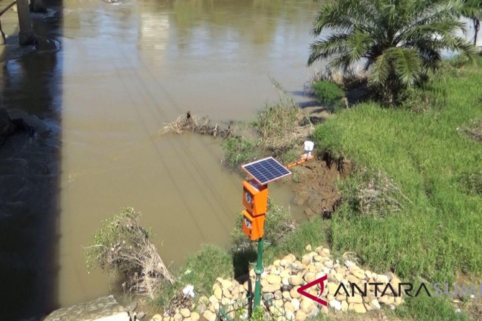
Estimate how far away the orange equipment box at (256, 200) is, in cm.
402.3
